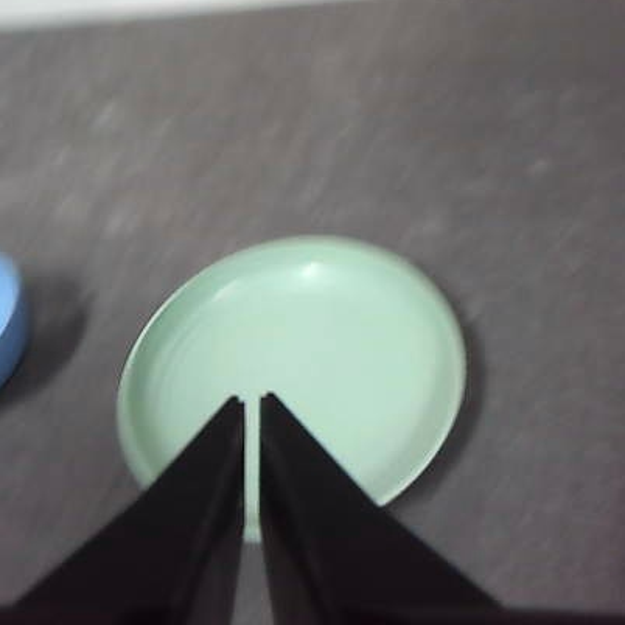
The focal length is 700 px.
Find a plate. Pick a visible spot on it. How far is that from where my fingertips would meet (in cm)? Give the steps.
Where the fingertips would meet: pixel (254, 418), depth ~ 12.3 cm
Plate: pixel (327, 322), depth ~ 44.1 cm
Forward = object depth - fingertip depth = 44.1 - 12.3 = 31.8 cm
Right of the fingertips ~ 4.8 cm
Down from the fingertips ~ 1.6 cm
Total distance = sqrt(forward**2 + right**2 + down**2) = sqrt(31.8**2 + 4.8**2 + 1.6**2) = 32.2 cm
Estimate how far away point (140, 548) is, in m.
0.076
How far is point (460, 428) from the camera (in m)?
0.375
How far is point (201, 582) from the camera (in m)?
0.077
